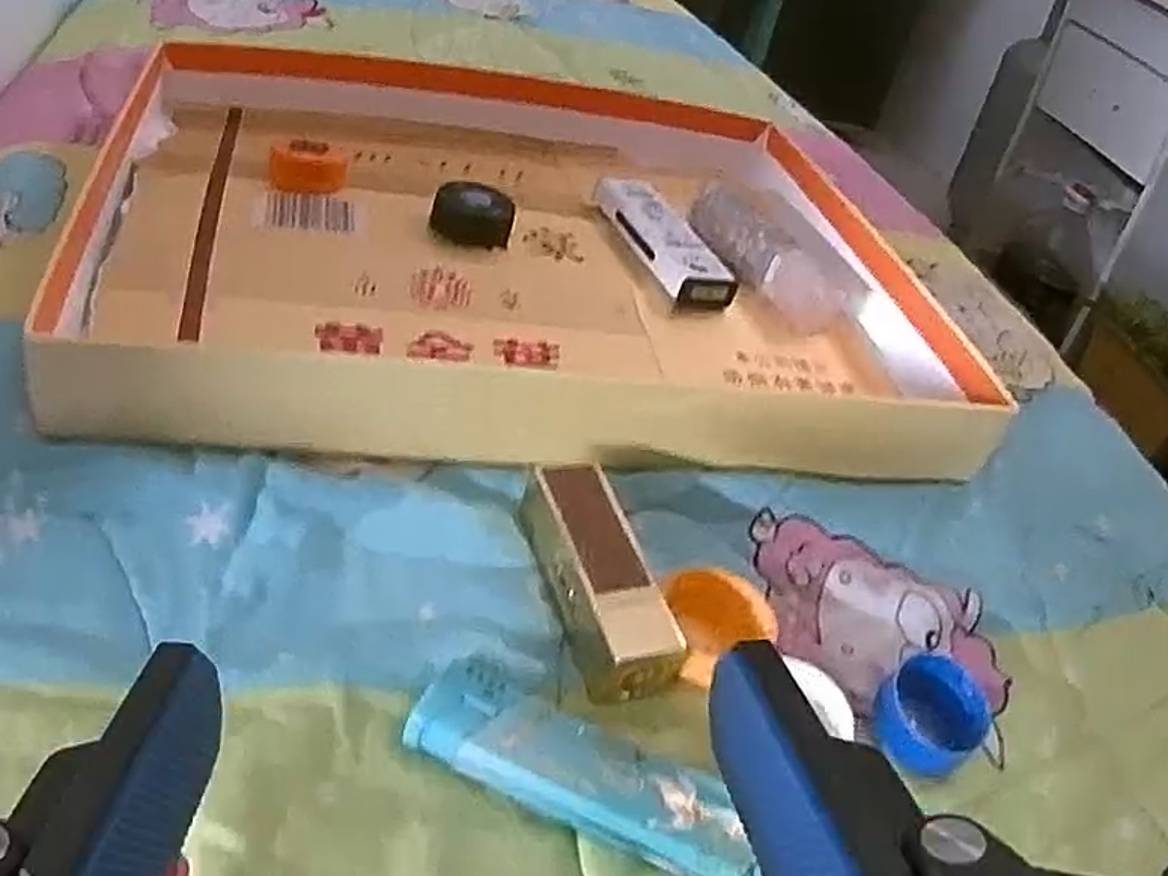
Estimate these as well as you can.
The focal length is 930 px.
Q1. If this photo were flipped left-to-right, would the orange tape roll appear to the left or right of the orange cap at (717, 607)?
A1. right

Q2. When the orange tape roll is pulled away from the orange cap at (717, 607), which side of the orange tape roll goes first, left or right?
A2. left

